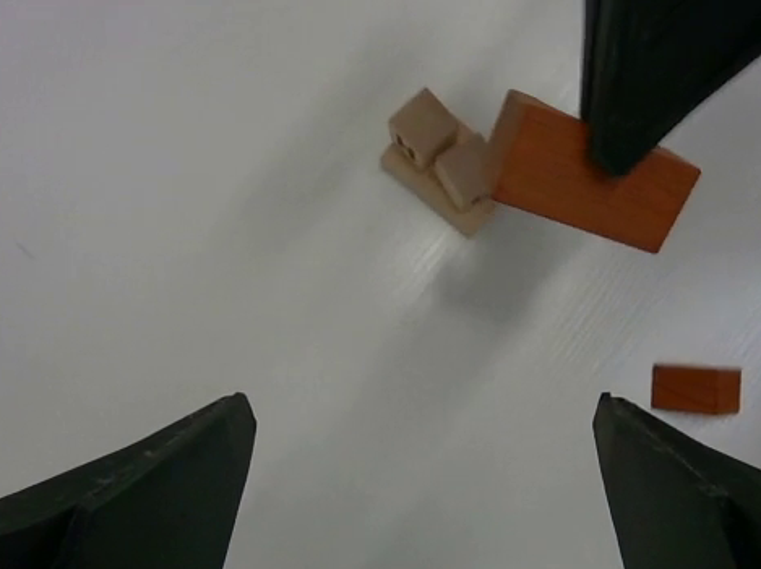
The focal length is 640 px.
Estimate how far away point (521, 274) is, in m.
0.40
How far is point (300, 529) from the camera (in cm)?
39.3
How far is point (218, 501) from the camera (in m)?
0.13
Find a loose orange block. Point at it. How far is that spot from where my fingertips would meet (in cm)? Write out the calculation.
Where the fingertips would meet: at (420, 410), depth ≈ 14.9 cm
Loose orange block: at (695, 388), depth ≈ 38.8 cm
Ahead = object depth - fingertip depth = 38.8 - 14.9 = 23.9 cm
Right of the fingertips ≈ 15.7 cm
Down from the fingertips ≈ 1.6 cm
Total distance = sqrt(ahead^2 + right^2 + down^2) = sqrt(23.9^2 + 15.7^2 + 1.6^2) = 28.6 cm
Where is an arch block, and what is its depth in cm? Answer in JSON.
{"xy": [593, 174], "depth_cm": 19.2}
